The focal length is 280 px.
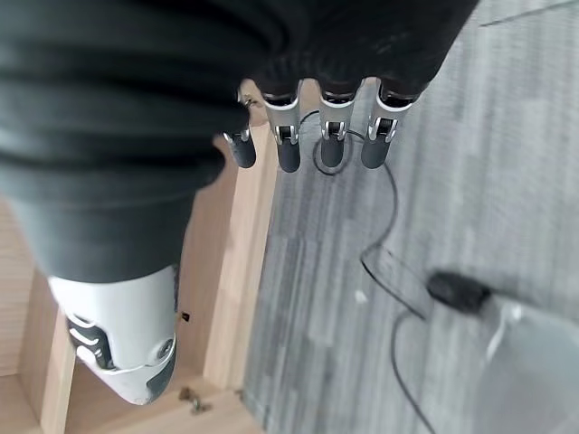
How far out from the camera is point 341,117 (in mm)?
143

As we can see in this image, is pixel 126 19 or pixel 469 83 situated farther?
pixel 469 83

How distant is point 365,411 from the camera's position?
0.63 meters

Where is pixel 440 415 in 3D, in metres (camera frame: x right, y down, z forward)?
(0.312, 0.351, 0.539)

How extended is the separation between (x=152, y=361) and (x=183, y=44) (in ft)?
0.24

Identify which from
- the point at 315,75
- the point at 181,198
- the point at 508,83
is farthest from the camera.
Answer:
the point at 508,83

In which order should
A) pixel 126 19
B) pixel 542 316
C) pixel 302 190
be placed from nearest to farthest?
pixel 126 19, pixel 542 316, pixel 302 190

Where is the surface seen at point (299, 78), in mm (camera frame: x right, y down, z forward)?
(7, -47, 89)

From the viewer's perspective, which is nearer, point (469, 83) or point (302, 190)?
point (469, 83)

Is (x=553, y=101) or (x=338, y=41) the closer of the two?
(x=338, y=41)

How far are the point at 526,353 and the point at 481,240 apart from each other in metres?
0.20

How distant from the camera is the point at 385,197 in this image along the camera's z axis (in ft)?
2.21

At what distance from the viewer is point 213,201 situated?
0.98 m

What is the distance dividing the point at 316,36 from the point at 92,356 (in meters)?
0.09

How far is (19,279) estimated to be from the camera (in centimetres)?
73.6

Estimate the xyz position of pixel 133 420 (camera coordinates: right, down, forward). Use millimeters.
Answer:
(-313, 419, 626)

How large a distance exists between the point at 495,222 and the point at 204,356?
0.83 meters

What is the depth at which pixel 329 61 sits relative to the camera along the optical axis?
2.95 inches

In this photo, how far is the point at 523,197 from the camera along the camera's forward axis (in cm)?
50.9

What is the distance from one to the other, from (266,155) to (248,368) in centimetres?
65.8

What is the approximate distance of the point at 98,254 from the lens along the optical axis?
0.177 ft

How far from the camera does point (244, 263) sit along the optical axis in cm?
85.0
